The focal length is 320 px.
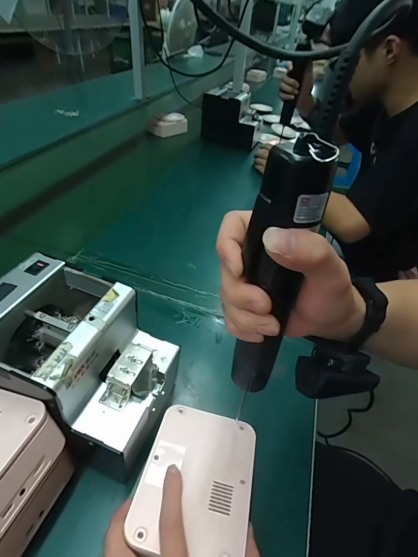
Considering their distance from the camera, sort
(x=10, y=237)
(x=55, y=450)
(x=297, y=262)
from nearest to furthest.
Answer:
(x=297, y=262) → (x=55, y=450) → (x=10, y=237)

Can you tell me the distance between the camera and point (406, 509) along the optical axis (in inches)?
16.73

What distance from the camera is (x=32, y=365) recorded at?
0.355m

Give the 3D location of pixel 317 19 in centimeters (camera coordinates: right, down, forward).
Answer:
(24.3, -58.3, 71.8)

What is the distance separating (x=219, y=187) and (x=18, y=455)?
0.870 m

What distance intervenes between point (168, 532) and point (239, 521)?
0.062 m

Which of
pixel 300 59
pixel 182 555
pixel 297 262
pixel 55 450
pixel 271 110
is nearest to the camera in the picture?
pixel 297 262

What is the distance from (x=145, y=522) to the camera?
0.259 meters

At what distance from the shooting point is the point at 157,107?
150.9cm

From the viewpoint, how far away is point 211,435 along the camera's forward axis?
32.6cm

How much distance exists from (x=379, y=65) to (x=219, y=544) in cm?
85.3

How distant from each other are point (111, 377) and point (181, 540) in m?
0.139

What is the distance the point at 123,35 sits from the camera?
226.3cm

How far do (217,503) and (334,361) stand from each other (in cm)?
16.0

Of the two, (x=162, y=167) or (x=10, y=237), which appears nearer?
(x=10, y=237)

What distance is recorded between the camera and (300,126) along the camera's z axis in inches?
50.45

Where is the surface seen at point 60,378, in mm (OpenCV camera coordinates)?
(-116, 78, 248)

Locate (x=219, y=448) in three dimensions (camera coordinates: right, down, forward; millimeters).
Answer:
(11, 168, 315)

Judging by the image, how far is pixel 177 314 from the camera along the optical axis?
0.499m

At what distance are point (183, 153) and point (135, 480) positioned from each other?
96.9 cm

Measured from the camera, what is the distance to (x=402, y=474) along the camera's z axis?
3.635 feet

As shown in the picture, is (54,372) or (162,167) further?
(162,167)

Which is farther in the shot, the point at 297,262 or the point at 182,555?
the point at 182,555
